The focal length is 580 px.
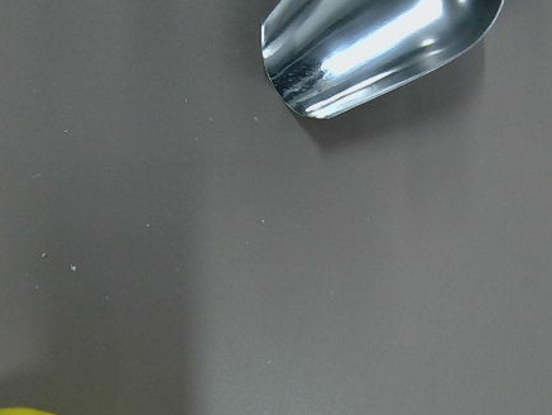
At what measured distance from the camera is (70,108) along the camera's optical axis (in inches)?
14.50

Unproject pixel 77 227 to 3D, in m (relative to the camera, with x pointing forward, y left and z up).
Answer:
(0.365, 0.120, -0.012)

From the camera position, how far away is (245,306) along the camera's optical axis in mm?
359

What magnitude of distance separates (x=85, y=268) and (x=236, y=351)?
0.344 ft

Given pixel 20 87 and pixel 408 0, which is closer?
pixel 408 0

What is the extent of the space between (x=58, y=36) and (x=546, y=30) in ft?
0.99

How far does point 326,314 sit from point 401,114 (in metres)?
0.13

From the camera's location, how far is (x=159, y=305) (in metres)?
0.36

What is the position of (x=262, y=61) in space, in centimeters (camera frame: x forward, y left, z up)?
(36.6, 0.8, 9.0)

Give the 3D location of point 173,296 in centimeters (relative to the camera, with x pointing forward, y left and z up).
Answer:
(36.1, 6.2, -5.5)

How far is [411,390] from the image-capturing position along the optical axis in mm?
354

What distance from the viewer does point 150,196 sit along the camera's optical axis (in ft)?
1.20

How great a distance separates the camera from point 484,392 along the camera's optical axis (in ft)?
1.16

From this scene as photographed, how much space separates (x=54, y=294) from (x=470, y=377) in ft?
0.86

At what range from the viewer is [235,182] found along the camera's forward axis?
1.191 feet

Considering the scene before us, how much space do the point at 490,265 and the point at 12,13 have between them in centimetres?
33.1

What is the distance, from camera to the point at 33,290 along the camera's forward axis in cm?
36.4

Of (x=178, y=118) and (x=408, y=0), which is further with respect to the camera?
(x=178, y=118)

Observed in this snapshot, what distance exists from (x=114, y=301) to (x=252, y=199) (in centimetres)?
10.5

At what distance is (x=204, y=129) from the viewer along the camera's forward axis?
0.36m
